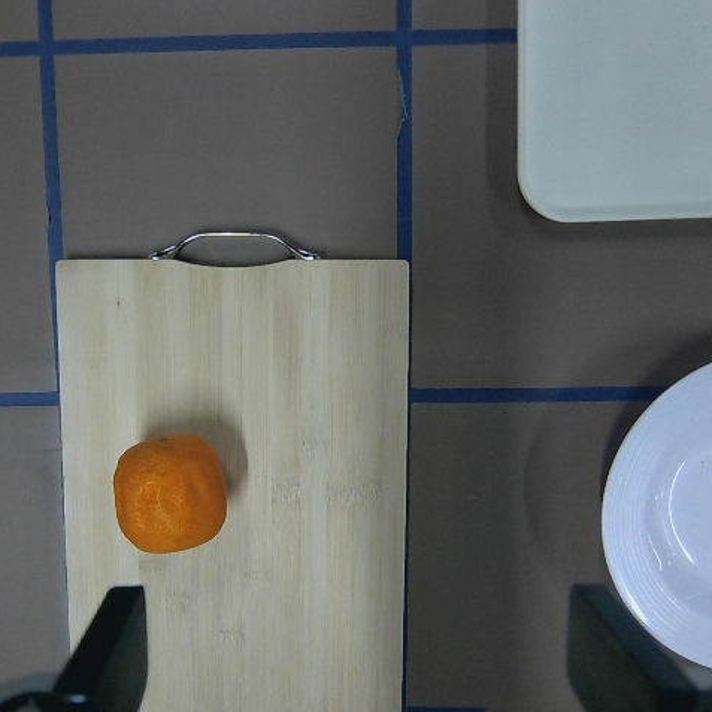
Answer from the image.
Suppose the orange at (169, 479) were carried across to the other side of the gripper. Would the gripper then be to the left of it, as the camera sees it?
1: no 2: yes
2
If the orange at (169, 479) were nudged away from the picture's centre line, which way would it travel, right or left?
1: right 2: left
2
